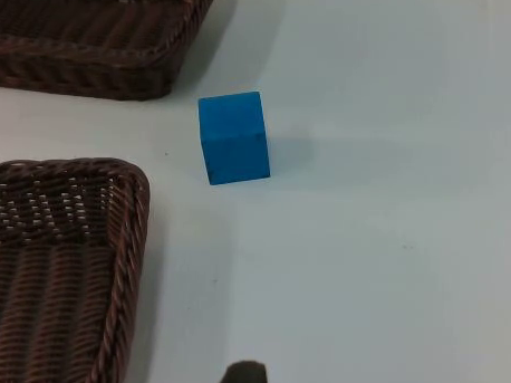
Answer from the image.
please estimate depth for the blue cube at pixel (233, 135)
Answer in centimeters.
It's about 50.1 cm away.

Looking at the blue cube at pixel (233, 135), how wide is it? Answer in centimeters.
Around 4.8 cm across.

